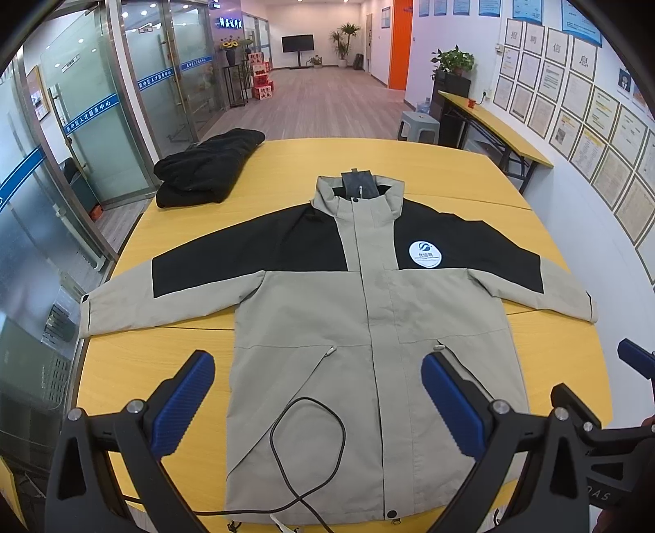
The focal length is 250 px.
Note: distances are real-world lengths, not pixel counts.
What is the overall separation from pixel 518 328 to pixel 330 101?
413.8 centimetres

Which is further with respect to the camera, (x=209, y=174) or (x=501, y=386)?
(x=209, y=174)

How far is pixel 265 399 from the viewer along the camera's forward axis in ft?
1.242

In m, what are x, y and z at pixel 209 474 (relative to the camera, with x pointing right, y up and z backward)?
(-0.181, -0.328, -0.299)

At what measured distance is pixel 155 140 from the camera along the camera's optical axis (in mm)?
1697

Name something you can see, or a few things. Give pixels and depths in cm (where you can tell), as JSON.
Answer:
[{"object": "black garment", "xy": [209, 168], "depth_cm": 66.5}, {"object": "thin black cable", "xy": [307, 443]}, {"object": "round white badge", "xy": [426, 254], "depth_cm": 54.7}, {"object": "yellow table", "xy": [553, 349]}, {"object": "jacket", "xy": [328, 328], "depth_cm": 45.2}]

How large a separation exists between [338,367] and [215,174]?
0.629m

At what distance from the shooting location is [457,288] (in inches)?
19.33

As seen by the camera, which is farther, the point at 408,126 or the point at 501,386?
the point at 408,126

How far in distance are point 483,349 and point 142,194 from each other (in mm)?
2804

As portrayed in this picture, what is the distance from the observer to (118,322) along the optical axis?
453 millimetres

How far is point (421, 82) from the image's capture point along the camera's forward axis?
8.568 ft

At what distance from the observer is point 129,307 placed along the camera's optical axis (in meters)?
0.477

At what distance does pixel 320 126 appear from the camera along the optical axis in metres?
2.662

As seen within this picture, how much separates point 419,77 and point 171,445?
4.271 metres

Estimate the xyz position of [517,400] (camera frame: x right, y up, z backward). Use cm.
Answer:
(40.0, -24.2, -33.8)

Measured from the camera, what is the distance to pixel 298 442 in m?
0.338

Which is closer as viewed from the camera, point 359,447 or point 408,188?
point 359,447
